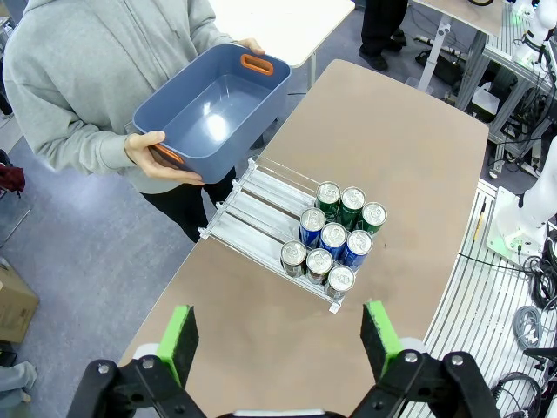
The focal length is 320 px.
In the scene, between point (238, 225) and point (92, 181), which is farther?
point (92, 181)

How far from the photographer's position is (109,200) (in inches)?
73.54

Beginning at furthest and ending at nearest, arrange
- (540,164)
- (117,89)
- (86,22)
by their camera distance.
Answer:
1. (540,164)
2. (117,89)
3. (86,22)

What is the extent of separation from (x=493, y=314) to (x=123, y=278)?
5.901 feet

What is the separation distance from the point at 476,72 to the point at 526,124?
656 mm

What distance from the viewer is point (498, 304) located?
76.5 cm

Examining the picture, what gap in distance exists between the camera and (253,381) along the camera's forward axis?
2.049ft

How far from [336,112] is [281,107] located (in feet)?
1.167

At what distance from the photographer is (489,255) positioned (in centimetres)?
83.2

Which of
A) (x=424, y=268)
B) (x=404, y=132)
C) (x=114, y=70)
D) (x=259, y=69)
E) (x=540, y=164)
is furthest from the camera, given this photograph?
(x=540, y=164)

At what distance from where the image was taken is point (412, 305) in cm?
67.1

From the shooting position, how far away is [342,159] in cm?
83.9

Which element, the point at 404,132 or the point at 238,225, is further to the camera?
the point at 404,132

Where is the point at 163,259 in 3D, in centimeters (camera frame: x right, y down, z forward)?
(-66.3, 27.4, 169.3)

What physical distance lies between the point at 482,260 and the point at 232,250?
752mm

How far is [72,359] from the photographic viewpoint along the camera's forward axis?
4.717ft

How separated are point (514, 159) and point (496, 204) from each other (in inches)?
51.87

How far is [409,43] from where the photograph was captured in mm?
2397

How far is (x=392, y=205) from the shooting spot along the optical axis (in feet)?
2.547

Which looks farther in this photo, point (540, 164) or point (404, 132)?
point (540, 164)

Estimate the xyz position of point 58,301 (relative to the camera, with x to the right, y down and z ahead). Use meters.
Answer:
(-1.405, 0.577, 1.590)

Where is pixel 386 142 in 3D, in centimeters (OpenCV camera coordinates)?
(31.1, -19.8, 85.6)

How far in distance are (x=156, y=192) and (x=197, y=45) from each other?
16.90 inches
